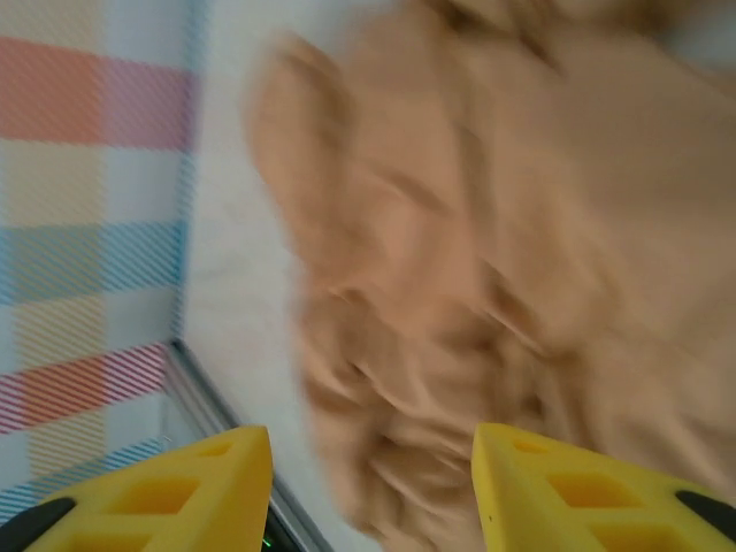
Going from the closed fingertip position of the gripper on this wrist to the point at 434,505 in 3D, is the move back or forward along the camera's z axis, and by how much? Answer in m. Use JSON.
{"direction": "forward", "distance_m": 0.128}

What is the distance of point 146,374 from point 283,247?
37.9 cm

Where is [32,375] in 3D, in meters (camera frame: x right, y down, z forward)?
(-0.382, 0.113, 0.518)

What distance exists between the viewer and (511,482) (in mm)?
69

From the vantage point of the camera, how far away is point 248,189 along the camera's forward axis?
1.289ft

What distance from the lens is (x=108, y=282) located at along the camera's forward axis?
20.87 inches

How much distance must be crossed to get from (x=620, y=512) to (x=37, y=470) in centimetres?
71.4

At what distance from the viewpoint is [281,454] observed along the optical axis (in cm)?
40.7

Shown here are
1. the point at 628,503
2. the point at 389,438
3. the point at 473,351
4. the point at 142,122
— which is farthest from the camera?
the point at 142,122

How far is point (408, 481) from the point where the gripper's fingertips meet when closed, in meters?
0.154

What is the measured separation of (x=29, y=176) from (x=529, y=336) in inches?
19.00

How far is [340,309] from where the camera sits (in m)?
0.244

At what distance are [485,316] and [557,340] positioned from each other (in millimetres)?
31

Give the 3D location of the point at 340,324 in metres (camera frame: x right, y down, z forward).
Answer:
(-0.012, 0.025, 0.244)

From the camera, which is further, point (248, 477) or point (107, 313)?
point (107, 313)

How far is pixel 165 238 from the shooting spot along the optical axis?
1.811 feet

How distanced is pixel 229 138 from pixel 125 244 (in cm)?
21.2

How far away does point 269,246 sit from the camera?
1.244 feet

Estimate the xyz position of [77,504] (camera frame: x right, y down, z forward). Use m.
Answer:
(-0.040, 0.032, 0.062)

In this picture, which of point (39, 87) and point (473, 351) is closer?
point (473, 351)

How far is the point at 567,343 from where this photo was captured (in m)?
0.179

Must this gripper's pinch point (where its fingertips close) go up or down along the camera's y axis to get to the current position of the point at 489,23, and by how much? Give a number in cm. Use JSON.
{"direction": "up", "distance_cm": 13.6}

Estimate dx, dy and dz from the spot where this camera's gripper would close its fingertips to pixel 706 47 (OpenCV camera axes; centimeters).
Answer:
(11.5, -11.3, 5.9)

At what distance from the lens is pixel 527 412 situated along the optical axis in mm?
197

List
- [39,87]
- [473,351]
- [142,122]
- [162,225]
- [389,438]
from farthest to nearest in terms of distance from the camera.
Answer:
[162,225] > [142,122] > [39,87] > [389,438] > [473,351]

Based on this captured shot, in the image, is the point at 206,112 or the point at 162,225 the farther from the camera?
the point at 162,225

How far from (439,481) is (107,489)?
0.614ft
